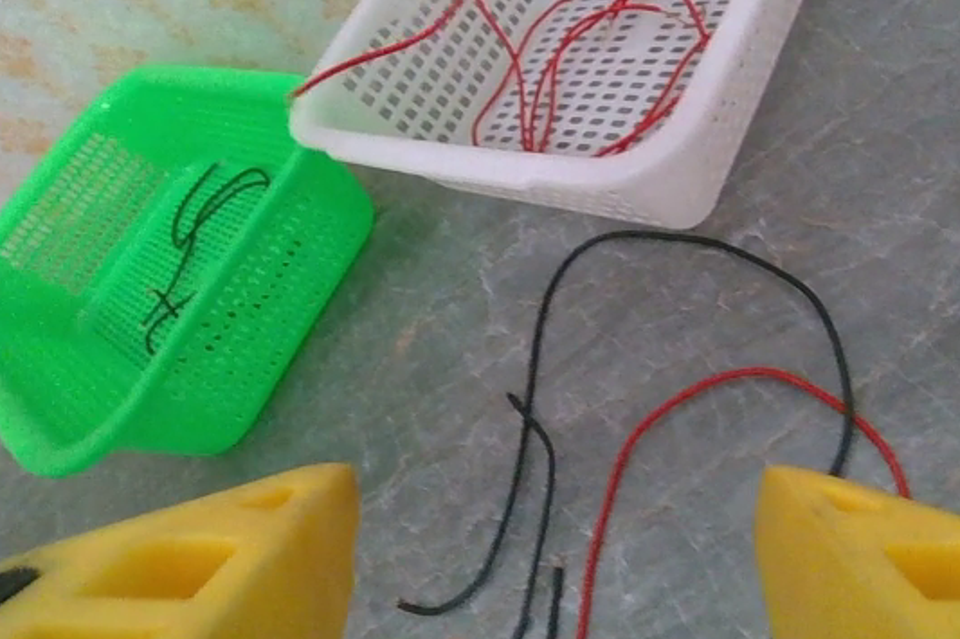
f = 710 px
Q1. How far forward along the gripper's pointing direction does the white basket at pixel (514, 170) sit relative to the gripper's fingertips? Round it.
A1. About 20 centimetres

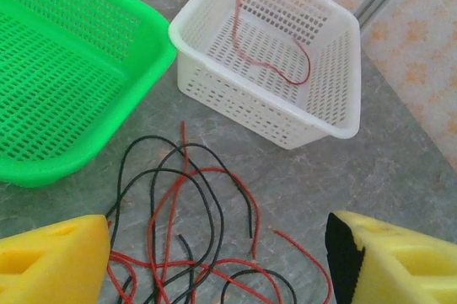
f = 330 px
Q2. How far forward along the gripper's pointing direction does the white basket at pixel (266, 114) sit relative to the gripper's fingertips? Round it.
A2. About 31 centimetres

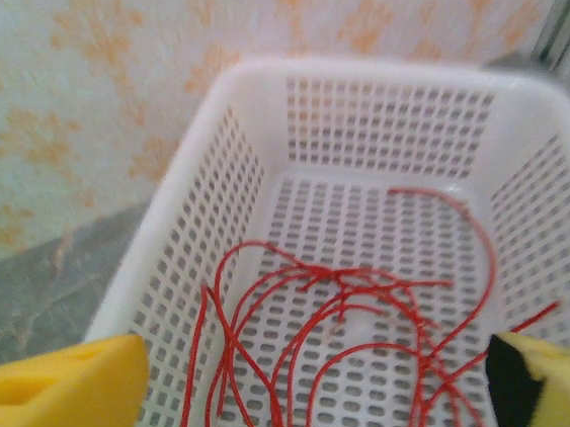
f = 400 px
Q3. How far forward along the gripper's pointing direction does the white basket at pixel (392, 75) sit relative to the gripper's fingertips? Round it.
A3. About 25 centimetres

